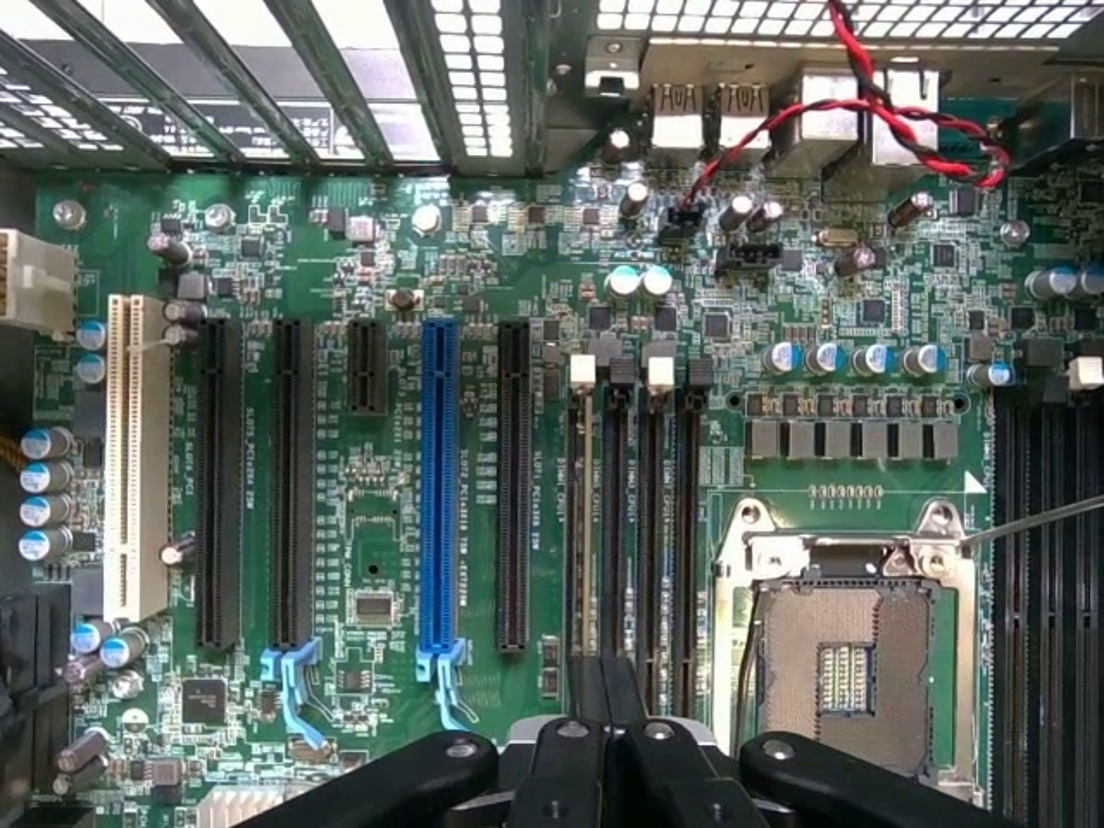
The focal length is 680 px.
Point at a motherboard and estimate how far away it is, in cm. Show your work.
Location: (411, 440)
Edges: (36, 502), (995, 483)
Span in the image = √((995 - 36)² + (502 - 483)²) = 959 px
True span ≈ 27.1 cm
Depth = focal length × true span / span in the image = 680 × 27.1 / 959 = 19.2 cm
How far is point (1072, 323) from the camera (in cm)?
19.8
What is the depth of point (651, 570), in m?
0.193
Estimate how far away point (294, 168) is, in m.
0.191
